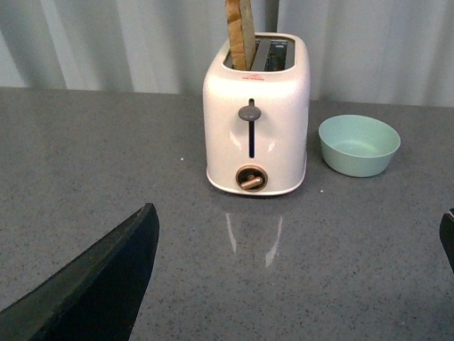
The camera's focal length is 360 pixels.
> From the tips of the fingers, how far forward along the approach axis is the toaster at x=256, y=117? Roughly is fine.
Around 260mm.
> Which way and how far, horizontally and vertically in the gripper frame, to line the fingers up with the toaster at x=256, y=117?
Left: 17mm and down: 93mm.
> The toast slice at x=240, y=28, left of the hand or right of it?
Left.
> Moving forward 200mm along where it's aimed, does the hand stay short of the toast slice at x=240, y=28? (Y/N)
Y.
